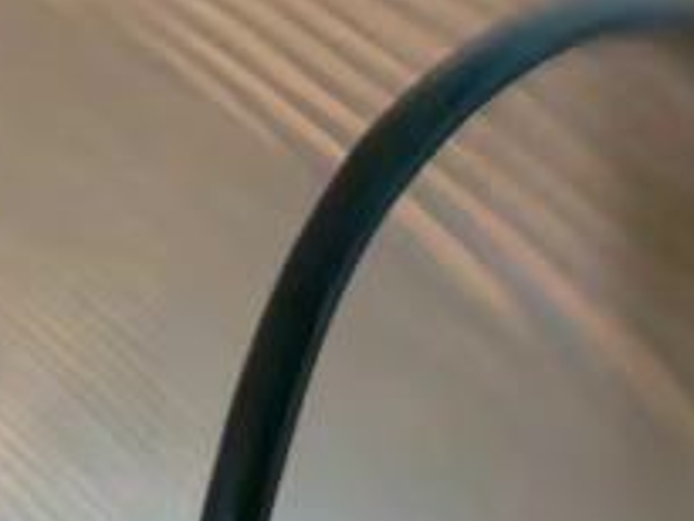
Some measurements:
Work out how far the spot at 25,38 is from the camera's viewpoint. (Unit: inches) 12.9 inches
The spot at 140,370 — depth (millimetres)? 303 millimetres
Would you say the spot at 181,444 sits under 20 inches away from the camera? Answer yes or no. Yes
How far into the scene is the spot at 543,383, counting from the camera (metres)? 0.293 metres
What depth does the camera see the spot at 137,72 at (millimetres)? 322 millimetres
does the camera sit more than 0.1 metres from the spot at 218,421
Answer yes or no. Yes
